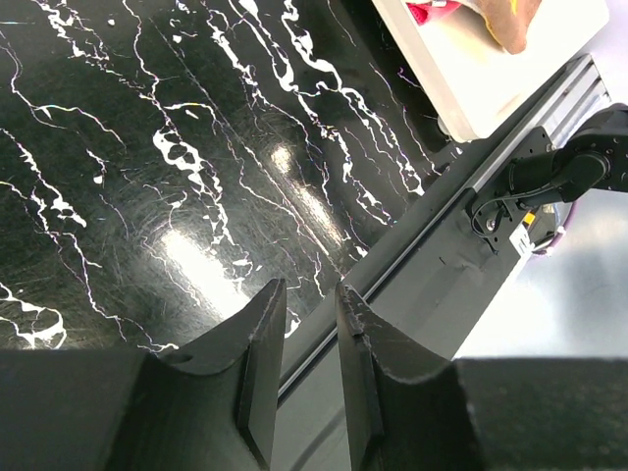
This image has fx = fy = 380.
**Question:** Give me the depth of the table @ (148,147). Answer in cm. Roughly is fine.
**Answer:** 30 cm.

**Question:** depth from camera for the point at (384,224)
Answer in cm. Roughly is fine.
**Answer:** 40 cm.

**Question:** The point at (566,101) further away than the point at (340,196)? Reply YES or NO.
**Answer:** YES.

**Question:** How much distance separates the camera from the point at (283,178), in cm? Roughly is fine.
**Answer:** 35 cm.

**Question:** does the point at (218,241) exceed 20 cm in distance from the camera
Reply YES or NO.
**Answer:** YES.

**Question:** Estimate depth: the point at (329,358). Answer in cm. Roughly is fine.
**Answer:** 36 cm.

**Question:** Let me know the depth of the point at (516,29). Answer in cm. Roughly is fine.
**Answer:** 44 cm.

